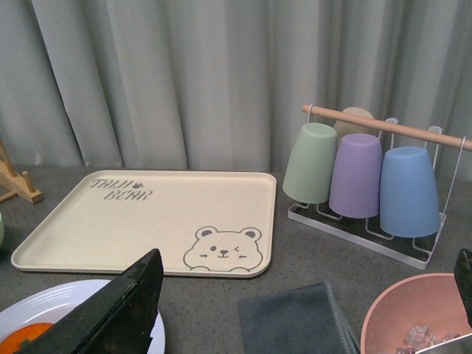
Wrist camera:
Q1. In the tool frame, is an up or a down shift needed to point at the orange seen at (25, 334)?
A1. down

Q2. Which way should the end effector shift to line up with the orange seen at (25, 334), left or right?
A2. left

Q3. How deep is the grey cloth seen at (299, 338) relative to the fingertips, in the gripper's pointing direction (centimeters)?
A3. 17.9 centimeters

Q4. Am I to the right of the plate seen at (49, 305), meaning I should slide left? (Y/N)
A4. Y

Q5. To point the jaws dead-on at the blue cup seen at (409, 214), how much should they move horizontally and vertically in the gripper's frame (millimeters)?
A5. right by 167 millimeters, down by 198 millimeters

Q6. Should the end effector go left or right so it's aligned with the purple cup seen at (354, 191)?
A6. right

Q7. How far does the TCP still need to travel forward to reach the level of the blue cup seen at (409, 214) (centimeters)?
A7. 29.6 centimeters

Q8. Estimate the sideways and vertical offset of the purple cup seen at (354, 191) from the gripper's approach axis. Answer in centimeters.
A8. right by 10.4 centimeters, down by 19.3 centimeters

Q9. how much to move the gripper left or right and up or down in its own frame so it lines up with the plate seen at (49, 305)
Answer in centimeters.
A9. left by 27.7 centimeters, down by 27.5 centimeters

